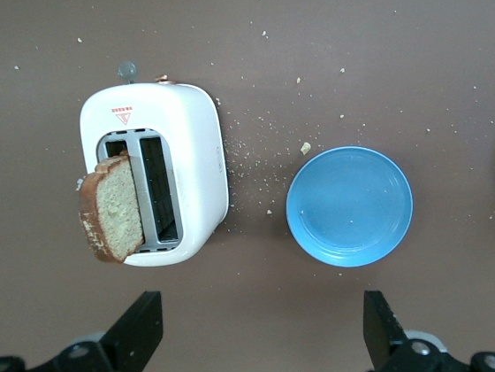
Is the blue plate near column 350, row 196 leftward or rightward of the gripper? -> right
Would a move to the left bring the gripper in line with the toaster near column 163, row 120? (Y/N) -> Y.
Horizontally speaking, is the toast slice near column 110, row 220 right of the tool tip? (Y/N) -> N.
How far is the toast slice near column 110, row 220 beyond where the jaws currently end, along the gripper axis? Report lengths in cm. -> 19.0
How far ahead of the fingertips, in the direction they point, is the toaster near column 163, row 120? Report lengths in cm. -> 23.0
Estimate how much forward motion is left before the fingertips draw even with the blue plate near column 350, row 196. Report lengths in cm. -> 38.9
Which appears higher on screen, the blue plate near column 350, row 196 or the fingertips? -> The blue plate near column 350, row 196.
